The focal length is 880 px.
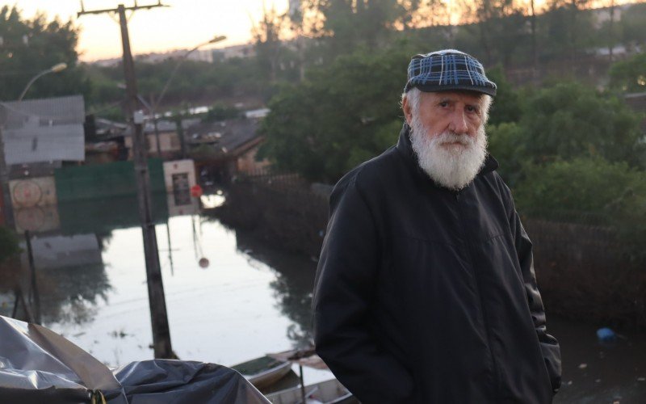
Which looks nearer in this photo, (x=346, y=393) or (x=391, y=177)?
(x=391, y=177)

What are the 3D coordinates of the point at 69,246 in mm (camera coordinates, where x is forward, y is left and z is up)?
(31234, 9031, -1565)

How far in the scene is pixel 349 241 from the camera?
2.49 m

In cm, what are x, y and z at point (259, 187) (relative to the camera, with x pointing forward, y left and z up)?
(3659, 264, 59)

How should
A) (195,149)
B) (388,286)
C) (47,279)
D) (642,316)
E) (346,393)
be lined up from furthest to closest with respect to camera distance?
(195,149)
(47,279)
(642,316)
(346,393)
(388,286)

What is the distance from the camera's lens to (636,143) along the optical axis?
825 inches

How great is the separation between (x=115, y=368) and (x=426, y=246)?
6.84 feet

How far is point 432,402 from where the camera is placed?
248cm

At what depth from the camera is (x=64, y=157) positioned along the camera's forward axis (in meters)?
45.9

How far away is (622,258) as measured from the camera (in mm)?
16672

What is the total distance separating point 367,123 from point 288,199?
12.9ft

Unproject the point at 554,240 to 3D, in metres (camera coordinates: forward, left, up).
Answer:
(18.59, -4.90, -0.81)

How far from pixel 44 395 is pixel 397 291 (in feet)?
5.25

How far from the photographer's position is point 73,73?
58.1 meters

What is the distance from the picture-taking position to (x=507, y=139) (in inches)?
913

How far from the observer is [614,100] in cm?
2052

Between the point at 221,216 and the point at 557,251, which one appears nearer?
the point at 557,251

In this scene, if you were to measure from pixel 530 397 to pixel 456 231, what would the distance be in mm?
537

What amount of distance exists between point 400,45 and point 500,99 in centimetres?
573

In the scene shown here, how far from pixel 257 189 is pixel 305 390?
2544cm

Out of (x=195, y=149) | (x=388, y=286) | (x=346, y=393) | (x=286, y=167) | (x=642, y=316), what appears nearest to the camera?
(x=388, y=286)

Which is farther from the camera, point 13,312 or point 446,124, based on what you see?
point 13,312

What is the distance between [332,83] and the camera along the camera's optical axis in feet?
103
